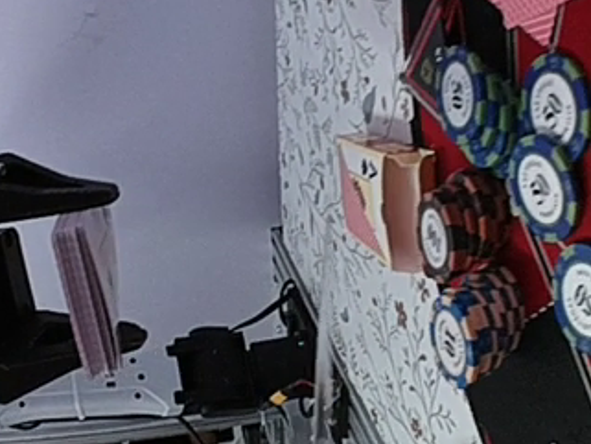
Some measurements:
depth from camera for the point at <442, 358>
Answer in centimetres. 25.7
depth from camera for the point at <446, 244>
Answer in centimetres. 25.4
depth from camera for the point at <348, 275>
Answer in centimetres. 50.1
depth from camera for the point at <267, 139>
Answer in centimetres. 77.1
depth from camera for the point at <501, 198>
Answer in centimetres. 24.4
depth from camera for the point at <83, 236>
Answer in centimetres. 22.8
